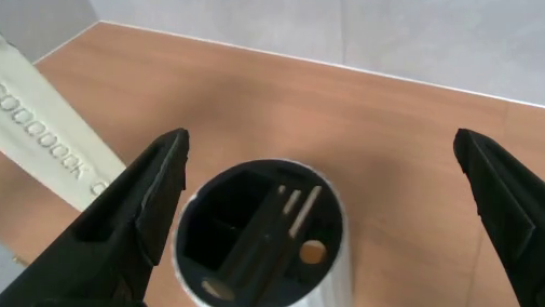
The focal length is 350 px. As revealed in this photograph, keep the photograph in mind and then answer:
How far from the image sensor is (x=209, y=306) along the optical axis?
11.03 inches

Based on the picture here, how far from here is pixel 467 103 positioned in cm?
57.9

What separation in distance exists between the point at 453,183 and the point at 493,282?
0.142m

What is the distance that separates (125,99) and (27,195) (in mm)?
251

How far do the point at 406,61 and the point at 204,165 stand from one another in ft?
1.301

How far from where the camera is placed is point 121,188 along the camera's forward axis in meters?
0.096

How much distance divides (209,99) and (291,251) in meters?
0.471

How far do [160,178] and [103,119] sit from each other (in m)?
0.704

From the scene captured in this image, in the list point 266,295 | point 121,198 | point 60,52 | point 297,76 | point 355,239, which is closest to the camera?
point 121,198

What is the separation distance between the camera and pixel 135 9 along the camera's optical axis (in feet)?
3.022

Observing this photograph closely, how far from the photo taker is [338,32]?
646 millimetres

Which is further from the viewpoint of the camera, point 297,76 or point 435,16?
point 297,76

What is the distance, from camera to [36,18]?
3.044ft

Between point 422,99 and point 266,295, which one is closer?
point 266,295

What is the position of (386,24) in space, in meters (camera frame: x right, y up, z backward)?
(0.192, 0.218, -0.579)

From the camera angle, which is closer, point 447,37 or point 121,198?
point 121,198

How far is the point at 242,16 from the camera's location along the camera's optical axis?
0.744 meters

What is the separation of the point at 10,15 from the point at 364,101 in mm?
870

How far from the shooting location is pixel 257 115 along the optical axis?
0.655 metres

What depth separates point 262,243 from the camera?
0.306m

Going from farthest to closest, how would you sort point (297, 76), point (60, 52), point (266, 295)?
point (60, 52)
point (297, 76)
point (266, 295)

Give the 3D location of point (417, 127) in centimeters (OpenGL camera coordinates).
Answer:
(23.8, 4.4, -56.7)

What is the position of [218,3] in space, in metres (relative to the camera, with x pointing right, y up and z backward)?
(-0.115, 0.318, -0.751)
